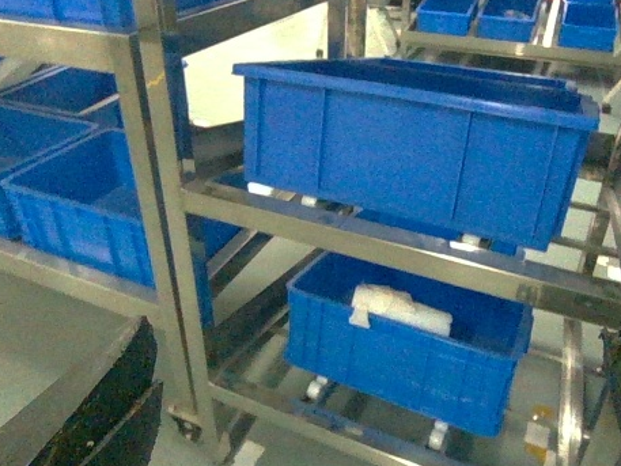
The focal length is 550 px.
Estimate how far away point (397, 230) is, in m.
0.721
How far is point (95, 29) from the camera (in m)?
0.806
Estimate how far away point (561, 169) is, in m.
0.637
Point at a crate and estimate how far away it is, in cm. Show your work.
Pixel: (454, 379)
Edges: (288, 299), (512, 373)
Apparent size = √((512 - 288)² + (373 - 299)²) = 236 px
Physical size ≈ 40.6 cm
Distance = focal length · physical size / apparent size = 550 · 40.6 / 236 = 94.6 cm
